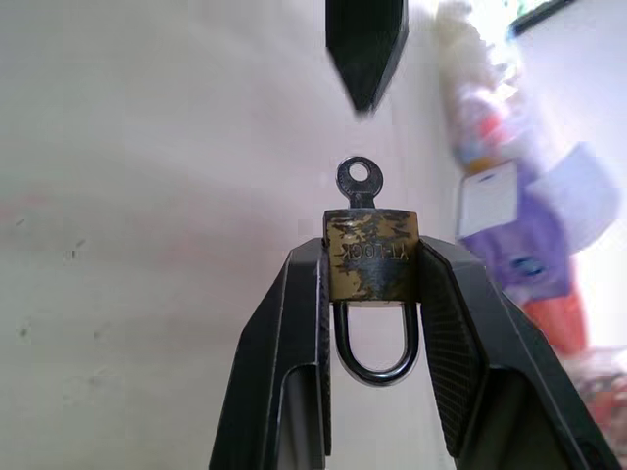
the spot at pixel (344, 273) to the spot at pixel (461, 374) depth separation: 2.7 cm.
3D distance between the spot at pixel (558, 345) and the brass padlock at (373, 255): 39.5 cm.
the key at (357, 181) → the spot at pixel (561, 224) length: 32.9 cm.
